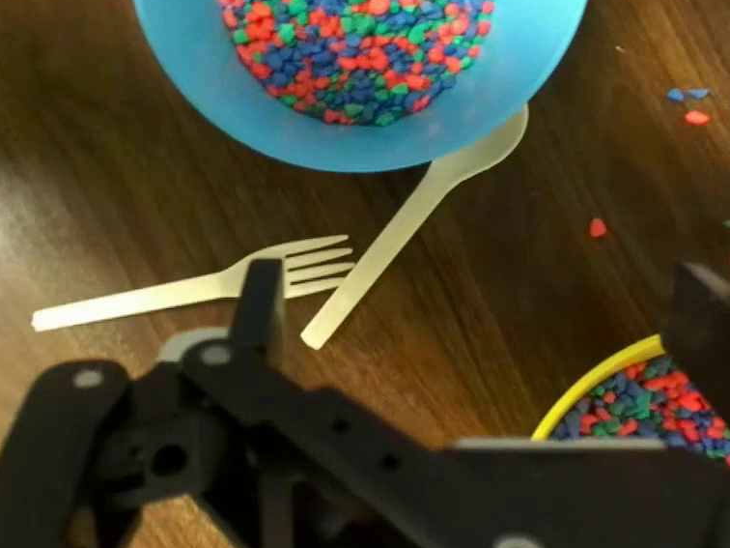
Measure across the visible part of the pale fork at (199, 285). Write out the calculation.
Physical size ≈ 14.3 cm
Endpoints: (35, 312), (340, 262)
Size in pixels = √((340 − 35)² + (312 − 262)²) = 309 px
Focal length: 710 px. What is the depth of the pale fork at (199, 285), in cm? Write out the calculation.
Depth = focal length × physical size ÷ size in pixels = 710 × 14.3 ÷ 309 = 32.9 cm
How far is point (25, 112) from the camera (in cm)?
33.3
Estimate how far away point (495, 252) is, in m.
0.325
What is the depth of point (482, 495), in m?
0.076
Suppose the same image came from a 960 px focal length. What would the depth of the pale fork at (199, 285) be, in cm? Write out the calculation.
Depth = focal length × physical size ÷ size in pixels = 960 × 14.3 ÷ 309 = 44.4 cm
